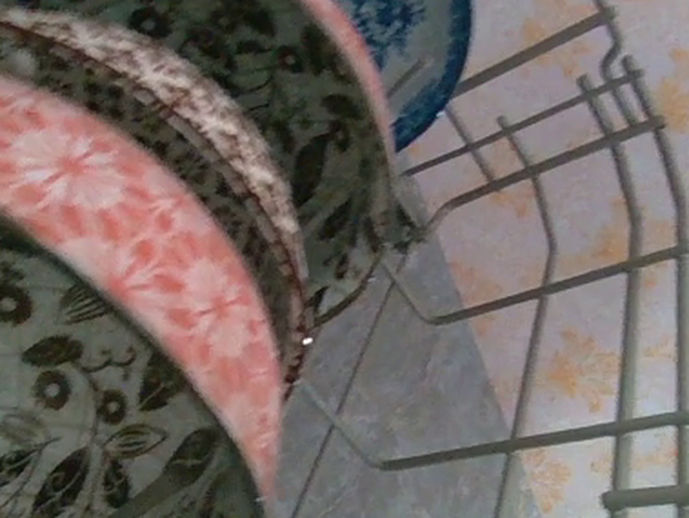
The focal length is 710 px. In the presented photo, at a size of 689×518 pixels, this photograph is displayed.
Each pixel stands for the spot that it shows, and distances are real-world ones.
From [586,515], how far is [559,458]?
0.045 meters

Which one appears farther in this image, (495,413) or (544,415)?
(544,415)

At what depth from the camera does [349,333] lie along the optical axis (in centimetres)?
35.5

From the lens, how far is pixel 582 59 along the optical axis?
0.452 meters

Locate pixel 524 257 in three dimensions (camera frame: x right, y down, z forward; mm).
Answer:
(125, -1, 495)

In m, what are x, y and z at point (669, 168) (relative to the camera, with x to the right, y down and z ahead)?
(0.195, -0.054, 0.426)

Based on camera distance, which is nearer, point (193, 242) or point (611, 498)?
point (193, 242)

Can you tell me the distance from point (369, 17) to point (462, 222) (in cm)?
25.4

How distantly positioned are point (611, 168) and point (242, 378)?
0.408m

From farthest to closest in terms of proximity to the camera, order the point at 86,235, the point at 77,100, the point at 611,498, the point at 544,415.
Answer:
the point at 544,415
the point at 611,498
the point at 77,100
the point at 86,235

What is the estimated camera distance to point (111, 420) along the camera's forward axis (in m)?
0.157

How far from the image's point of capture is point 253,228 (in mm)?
131

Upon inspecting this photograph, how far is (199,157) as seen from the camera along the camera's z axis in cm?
12.6

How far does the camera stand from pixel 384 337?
37.8 centimetres

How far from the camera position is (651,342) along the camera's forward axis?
0.456 metres

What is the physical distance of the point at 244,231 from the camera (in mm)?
130

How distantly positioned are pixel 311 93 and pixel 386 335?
0.238 metres

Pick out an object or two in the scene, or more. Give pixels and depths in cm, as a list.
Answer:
- pink-rimmed bowl (73,222): 8.2 cm
- brown-rimmed bowl (153,93): 12.3 cm
